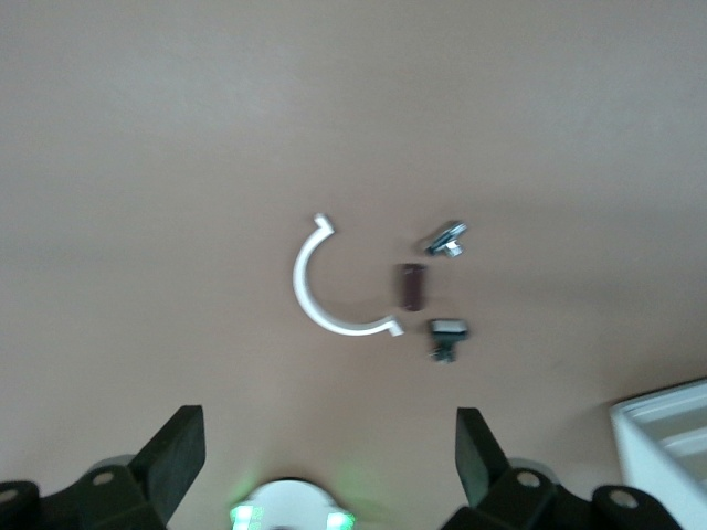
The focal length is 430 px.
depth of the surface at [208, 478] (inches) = 27.8
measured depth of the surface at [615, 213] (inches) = 22.2
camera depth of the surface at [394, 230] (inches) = 22.7
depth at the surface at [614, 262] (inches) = 22.9
